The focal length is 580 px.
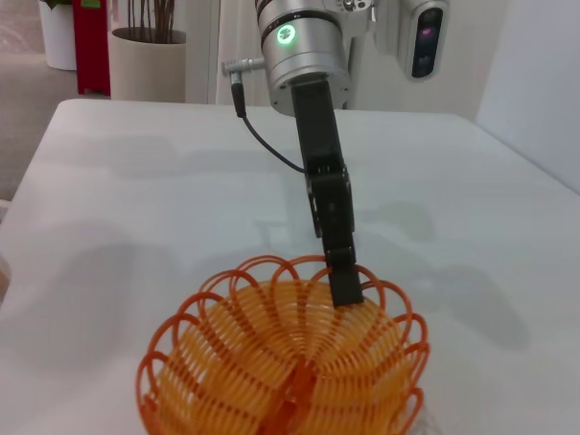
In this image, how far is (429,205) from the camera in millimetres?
615

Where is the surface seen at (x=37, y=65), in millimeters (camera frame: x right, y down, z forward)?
(-1600, -965, 3732)

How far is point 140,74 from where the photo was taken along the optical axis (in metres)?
2.49

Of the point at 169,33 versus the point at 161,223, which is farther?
the point at 169,33

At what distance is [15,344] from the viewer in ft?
1.20

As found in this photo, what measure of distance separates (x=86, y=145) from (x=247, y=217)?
0.25m

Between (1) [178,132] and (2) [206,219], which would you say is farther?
(1) [178,132]

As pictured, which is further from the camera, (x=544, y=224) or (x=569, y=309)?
(x=544, y=224)

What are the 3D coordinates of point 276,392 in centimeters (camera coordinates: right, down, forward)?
(-0.7, 9.6, 31.8)

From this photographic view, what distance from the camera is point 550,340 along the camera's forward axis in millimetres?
421

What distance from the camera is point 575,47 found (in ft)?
2.34

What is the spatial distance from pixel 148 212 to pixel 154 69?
2.09 meters

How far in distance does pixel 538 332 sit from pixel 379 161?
1.110 feet

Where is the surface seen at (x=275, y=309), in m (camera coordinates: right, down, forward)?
(-0.009, 0.056, 0.348)

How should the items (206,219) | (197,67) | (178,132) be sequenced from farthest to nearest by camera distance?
1. (197,67)
2. (178,132)
3. (206,219)

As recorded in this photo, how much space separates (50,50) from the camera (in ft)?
11.51

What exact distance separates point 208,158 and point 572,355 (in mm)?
430

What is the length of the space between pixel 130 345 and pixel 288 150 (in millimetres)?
401

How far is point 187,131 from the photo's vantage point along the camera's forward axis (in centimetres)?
75.3

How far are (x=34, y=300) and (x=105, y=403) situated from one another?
117 millimetres

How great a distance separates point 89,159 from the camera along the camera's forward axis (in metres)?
0.64

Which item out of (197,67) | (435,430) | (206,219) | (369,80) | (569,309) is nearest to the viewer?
(435,430)

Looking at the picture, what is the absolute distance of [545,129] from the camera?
0.76 metres
